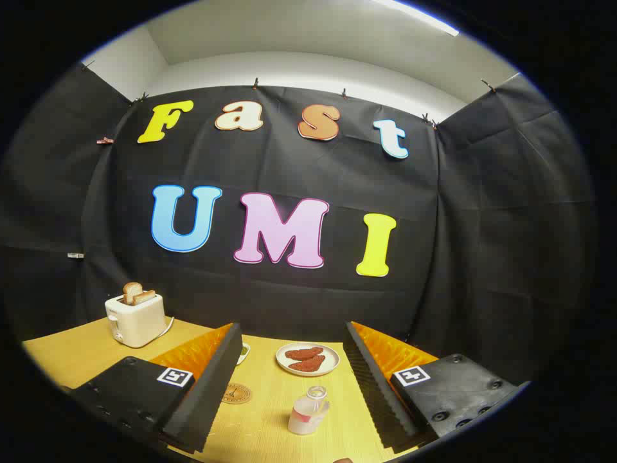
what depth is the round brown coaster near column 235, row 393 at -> It's roughly 32.8 cm from the lens.
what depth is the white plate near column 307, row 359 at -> It's roughly 55.8 cm from the lens.
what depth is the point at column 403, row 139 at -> It's roughly 94.1 cm from the lens.
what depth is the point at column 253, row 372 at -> It's roughly 44.7 cm from the lens.
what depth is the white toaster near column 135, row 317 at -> It's roughly 41.1 cm from the lens.
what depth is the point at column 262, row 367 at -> It's roughly 48.4 cm from the lens.
